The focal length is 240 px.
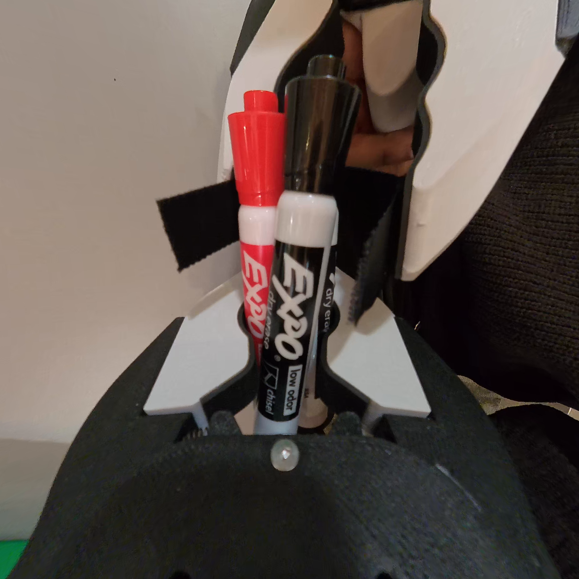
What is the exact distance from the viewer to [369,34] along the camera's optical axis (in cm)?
9.7

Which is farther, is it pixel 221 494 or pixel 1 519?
pixel 1 519

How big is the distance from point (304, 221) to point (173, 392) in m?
0.058

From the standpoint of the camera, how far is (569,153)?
0.171 metres

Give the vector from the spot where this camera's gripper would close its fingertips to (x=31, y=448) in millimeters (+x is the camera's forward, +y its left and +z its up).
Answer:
(30, 183, -123)

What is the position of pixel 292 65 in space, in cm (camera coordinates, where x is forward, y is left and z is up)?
(8.2, -0.1, 7.6)

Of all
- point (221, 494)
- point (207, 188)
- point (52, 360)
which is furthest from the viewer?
point (52, 360)

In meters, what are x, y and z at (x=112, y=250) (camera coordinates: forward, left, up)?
(0.158, 0.115, 0.026)

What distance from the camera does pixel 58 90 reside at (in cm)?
13.3

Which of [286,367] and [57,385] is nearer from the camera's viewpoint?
[286,367]

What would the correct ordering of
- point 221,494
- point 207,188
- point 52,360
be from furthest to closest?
1. point 52,360
2. point 207,188
3. point 221,494

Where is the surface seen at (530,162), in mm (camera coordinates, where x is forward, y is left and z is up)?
(185, -183, 96)

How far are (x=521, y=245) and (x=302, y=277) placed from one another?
19.8 cm

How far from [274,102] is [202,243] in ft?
0.147

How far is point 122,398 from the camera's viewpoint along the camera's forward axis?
6.5 centimetres

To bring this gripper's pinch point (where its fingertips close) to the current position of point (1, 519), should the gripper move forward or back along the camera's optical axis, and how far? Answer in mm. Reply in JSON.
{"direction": "forward", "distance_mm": 36}

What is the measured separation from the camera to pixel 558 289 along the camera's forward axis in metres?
0.166

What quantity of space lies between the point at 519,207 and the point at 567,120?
0.066 m

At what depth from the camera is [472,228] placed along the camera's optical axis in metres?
0.192

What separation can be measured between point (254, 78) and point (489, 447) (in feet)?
0.417

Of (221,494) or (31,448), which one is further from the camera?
(31,448)

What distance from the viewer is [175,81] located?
145mm

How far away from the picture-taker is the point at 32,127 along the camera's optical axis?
0.440ft

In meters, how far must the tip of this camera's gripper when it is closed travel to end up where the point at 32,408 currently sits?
0.200

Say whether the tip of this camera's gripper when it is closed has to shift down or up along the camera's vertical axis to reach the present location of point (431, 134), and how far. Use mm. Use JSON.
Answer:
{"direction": "up", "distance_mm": 28}

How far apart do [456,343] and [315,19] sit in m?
0.276

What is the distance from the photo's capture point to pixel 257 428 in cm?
9.3
